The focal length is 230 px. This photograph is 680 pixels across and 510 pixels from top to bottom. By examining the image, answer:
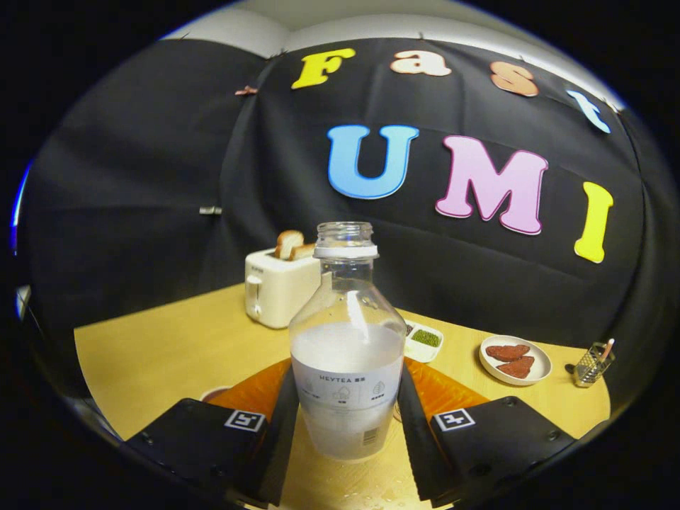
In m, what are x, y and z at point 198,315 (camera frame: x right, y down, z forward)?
(-0.370, 0.175, 0.505)

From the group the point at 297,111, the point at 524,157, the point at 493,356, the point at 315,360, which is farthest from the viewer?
the point at 297,111

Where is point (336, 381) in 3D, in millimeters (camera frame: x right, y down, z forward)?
(-2, 65, 90)

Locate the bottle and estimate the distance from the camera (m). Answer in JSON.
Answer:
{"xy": [347, 354], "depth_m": 0.093}

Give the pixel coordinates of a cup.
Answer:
[215,392]

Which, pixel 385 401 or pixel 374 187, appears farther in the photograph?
pixel 374 187

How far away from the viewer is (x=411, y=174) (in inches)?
26.47

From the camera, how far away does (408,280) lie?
0.722 m

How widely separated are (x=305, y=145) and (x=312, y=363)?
0.935 metres

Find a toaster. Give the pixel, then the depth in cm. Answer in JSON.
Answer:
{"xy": [279, 287], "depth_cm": 45.7}

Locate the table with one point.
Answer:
(162, 354)

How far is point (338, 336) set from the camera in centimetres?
9.7

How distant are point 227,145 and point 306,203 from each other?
65.5 cm

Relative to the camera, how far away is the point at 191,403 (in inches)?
2.54

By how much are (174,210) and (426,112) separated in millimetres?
1140

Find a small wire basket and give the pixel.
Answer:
(593, 363)

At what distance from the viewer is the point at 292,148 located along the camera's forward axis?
86.0 cm

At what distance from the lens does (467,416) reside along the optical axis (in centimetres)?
5.8

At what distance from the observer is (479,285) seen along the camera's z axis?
616 millimetres

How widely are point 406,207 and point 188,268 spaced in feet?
3.394

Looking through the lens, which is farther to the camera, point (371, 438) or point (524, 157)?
point (524, 157)

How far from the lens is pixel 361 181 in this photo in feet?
2.467

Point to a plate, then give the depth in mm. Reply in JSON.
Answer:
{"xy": [516, 360], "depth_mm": 342}
